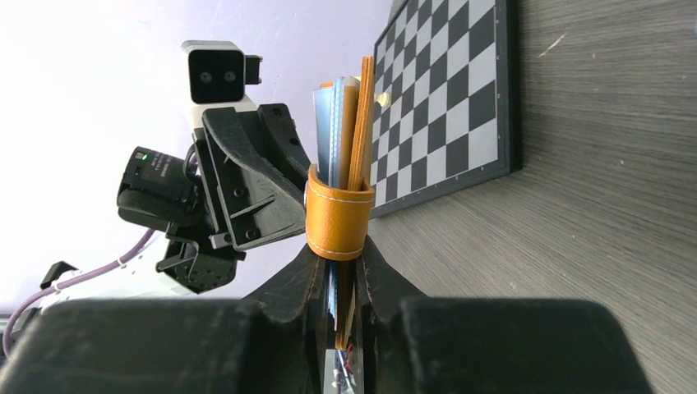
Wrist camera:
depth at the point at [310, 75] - 705 mm
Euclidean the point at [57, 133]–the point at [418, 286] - 687 mm
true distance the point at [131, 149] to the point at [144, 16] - 239 mm
